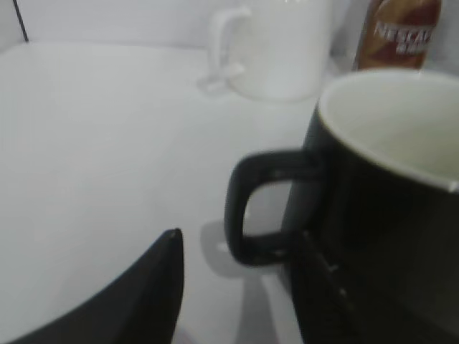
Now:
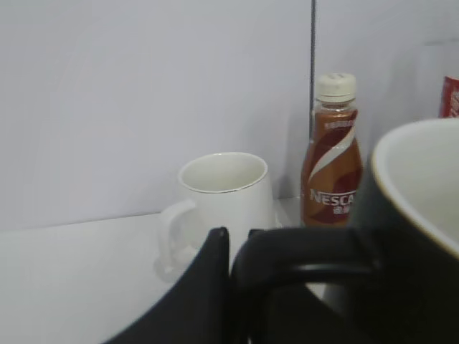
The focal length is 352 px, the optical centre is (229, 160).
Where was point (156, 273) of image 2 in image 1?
[197, 91]
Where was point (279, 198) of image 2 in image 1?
[331, 53]
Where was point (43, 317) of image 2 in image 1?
[88, 104]
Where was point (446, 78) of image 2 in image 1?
out of view
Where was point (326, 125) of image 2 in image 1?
out of view
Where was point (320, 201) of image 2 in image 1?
[384, 35]
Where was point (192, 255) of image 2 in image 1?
[237, 73]
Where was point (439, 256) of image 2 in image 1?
on the gripper
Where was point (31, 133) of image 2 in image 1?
out of view
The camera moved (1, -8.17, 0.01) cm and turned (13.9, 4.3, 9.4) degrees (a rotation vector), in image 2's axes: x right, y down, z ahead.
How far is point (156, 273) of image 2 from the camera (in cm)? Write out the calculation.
Match in image 1: (197, 91)
Lens distortion: small
Corrected for the turn = (197, 91) rotated by (-13.9, -4.3, -9.4) degrees = (167, 185)
Parallax in y = 185 - 273 = -88 px
Pixels from centre = 185 - 160 = 25 px
Depth = (focal length × move down - pixels from centre × move ahead) / parallax = (352 × (-8.17) - 25 × 0.01) / (-88) = (-2875.84 - 0.25) / (-88) = -2876.09 / (-88) = 32.7 cm
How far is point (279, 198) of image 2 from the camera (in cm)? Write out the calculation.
Match in image 1: (331, 53)
Lens distortion: small
Corrected for the turn = (331, 53) rotated by (-13.9, -4.3, -9.4) degrees = (288, 130)
Parallax in y = 130 - 198 = -68 px
Pixels from centre = 130 - 160 = -30 px
Depth = (focal length × move down - pixels from centre × move ahead) / parallax = (352 × (-8.17) - (-30) × 0.01) / (-68) = (-2875.84 - (-0.3)) / (-68) = -2875.54 / (-68) = 42.3 cm
